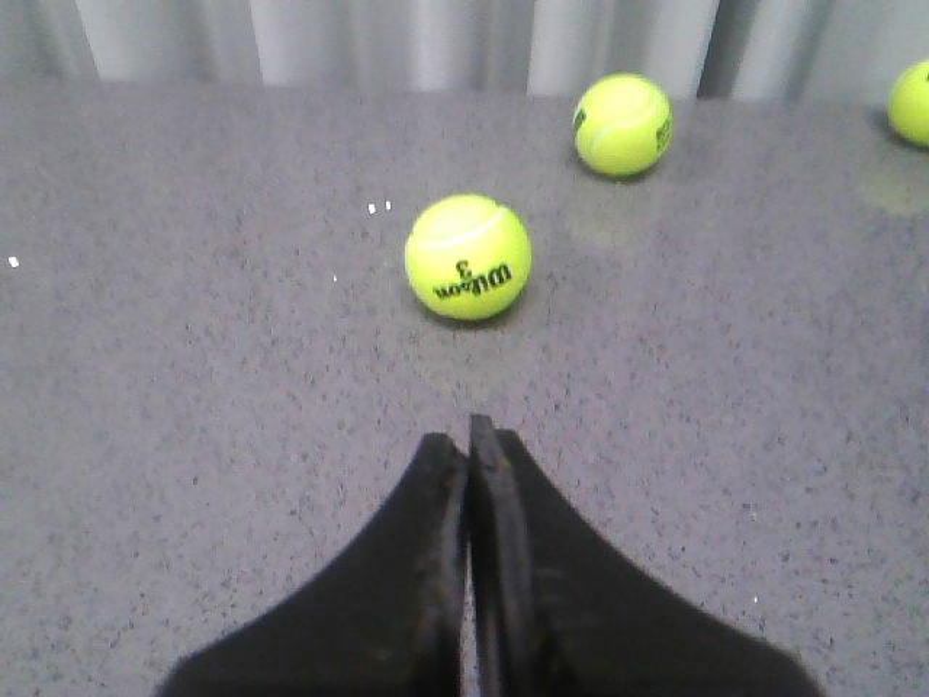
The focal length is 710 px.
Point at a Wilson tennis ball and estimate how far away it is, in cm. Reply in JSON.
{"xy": [907, 105], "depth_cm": 52.5}
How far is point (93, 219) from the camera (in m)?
0.468
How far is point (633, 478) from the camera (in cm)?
32.4
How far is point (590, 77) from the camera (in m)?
0.581
